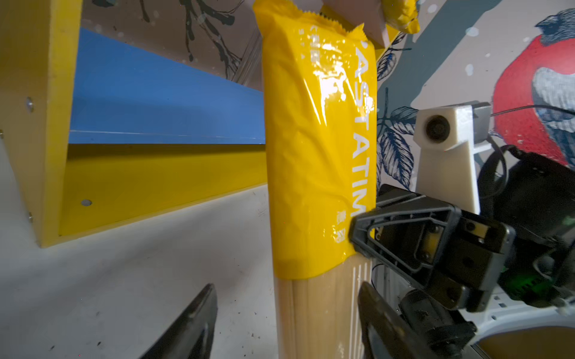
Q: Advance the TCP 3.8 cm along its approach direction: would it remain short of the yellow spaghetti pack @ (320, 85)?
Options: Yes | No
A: Yes
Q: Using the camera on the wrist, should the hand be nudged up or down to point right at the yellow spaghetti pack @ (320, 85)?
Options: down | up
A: up
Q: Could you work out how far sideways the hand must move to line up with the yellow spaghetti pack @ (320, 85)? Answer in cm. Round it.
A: 2 cm right
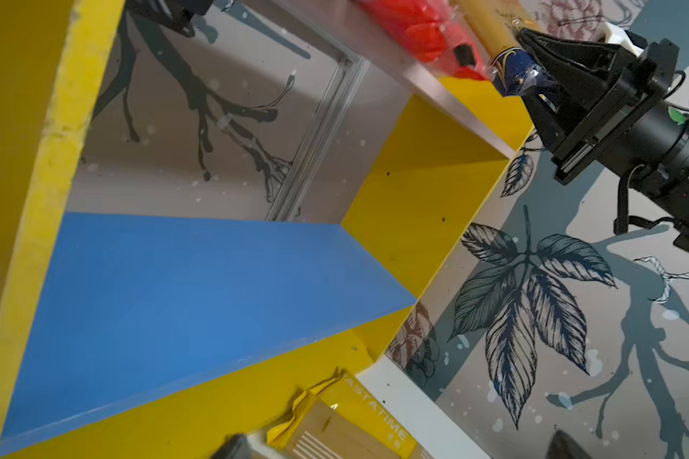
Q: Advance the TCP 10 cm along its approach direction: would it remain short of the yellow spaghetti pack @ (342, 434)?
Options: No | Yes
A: Yes
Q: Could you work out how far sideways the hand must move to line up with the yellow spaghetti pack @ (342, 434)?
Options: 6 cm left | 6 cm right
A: 6 cm left
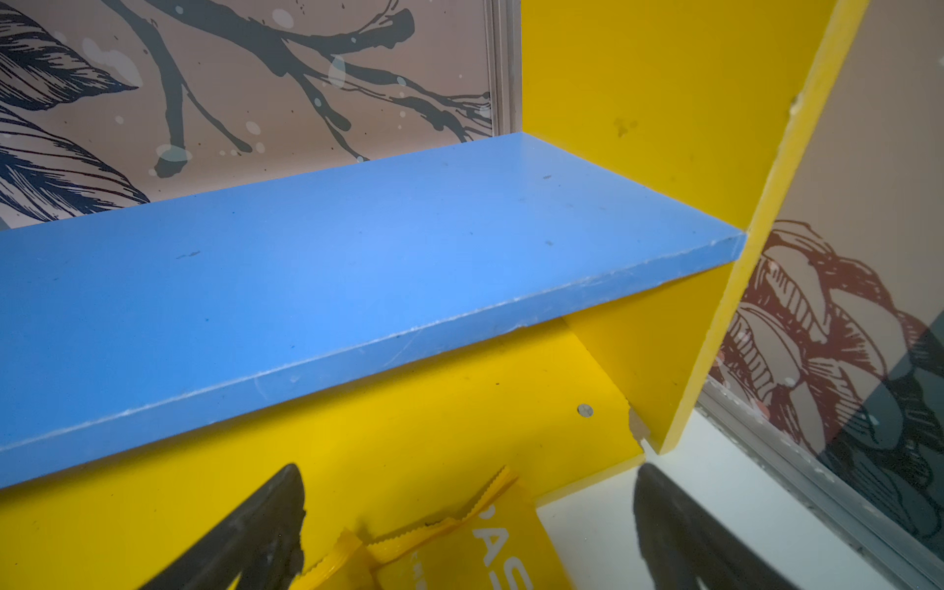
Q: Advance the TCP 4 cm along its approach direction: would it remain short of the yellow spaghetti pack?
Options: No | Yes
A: No
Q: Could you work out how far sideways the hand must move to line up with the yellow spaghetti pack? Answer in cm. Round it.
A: 1 cm right
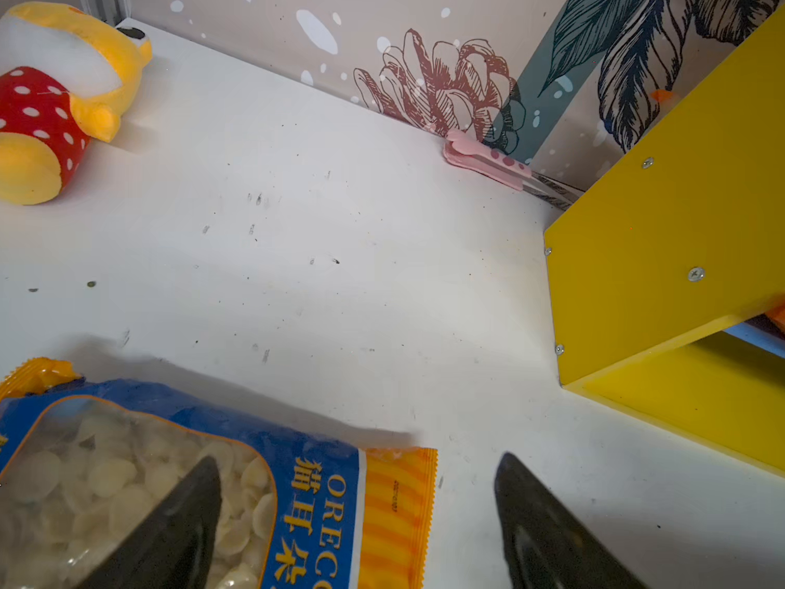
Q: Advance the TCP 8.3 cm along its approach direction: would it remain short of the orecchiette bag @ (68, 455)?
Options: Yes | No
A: No
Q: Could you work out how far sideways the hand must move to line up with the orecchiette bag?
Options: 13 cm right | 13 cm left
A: 13 cm left
